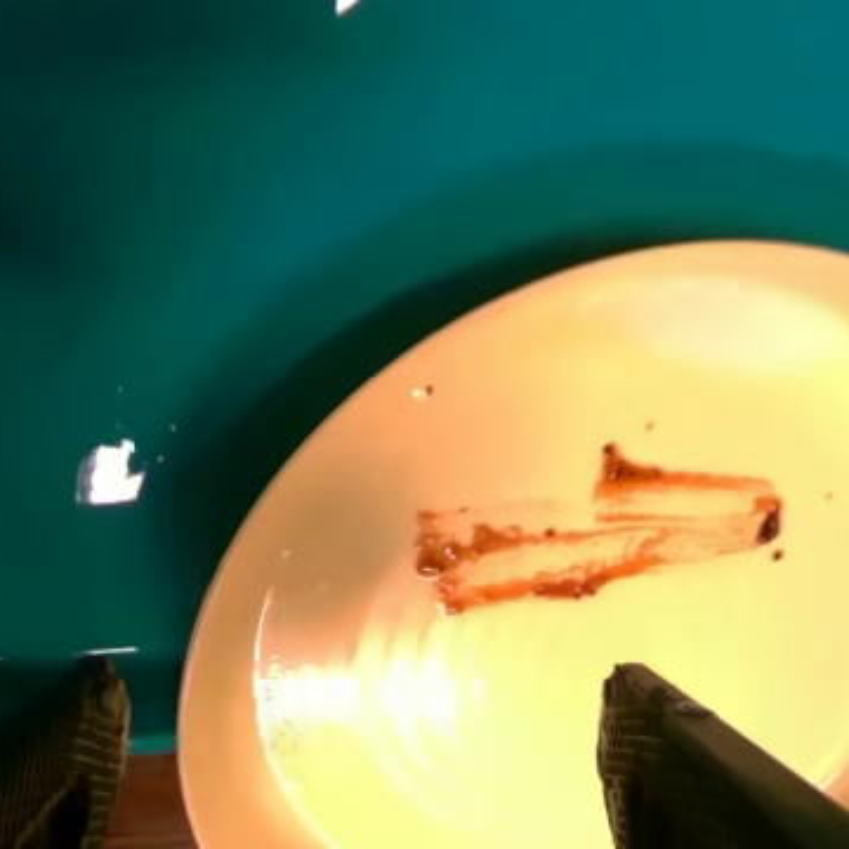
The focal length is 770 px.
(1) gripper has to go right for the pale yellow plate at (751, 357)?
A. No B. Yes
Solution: B
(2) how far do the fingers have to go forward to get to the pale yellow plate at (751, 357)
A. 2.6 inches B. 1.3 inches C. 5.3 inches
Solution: A
